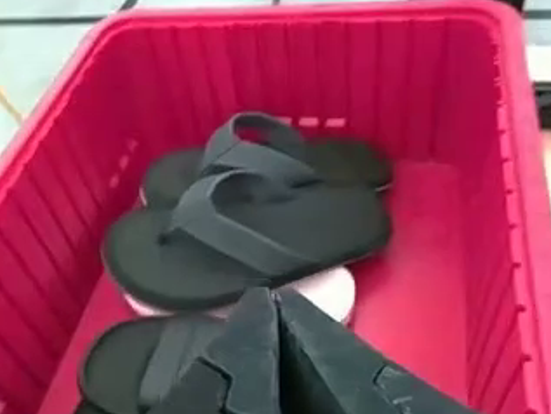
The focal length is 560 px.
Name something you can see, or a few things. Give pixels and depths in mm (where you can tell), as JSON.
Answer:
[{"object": "pink slide", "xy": [329, 294]}, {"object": "flip-flops", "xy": [242, 213], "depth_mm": 548}]

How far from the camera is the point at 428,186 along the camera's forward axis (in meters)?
0.669

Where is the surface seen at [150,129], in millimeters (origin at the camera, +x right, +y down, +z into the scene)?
(-160, -98, 701)

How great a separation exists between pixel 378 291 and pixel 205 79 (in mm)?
311

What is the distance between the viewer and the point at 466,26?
0.569 meters

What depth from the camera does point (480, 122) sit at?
593 millimetres

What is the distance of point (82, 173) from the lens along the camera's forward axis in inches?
22.31

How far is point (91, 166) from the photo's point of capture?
0.582 metres

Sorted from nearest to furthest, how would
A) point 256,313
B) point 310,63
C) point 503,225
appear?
point 256,313, point 503,225, point 310,63

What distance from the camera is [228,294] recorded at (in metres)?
0.498

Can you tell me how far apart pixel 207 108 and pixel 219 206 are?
18.1 centimetres

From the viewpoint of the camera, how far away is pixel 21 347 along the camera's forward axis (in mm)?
478

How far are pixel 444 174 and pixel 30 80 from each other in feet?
8.866

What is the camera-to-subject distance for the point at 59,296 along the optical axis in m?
0.534

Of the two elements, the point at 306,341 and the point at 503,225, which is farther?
the point at 503,225

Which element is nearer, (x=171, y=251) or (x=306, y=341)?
(x=306, y=341)

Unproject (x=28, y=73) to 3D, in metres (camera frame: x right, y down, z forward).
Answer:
(-1.322, -0.712, 2.887)

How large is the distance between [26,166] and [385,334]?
36.6 centimetres
